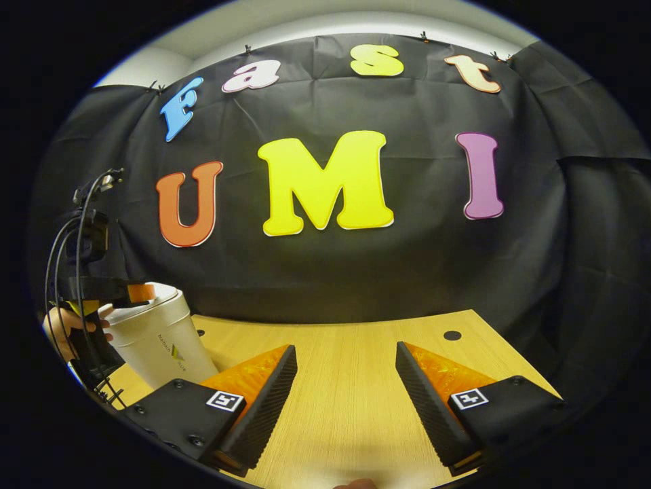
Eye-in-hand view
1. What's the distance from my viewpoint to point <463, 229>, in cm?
54.9 centimetres
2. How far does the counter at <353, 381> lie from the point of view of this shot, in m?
0.396 metres
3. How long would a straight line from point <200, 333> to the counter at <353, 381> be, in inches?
22.7 inches
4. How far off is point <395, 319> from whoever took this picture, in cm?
66.8 centimetres
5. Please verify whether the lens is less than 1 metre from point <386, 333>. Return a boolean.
true
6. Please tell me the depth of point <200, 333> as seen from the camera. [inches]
25.1 inches
